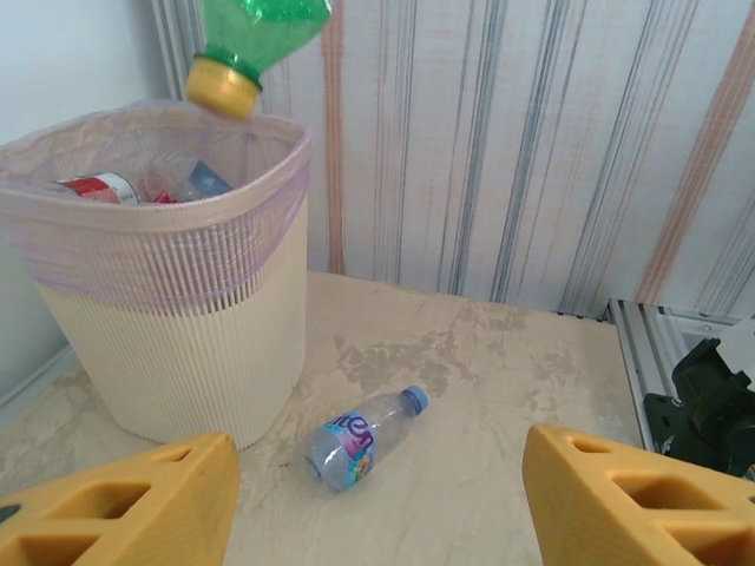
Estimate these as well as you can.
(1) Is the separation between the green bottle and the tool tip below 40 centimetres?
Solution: yes
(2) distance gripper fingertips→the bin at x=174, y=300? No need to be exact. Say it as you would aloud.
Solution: thirty-one centimetres
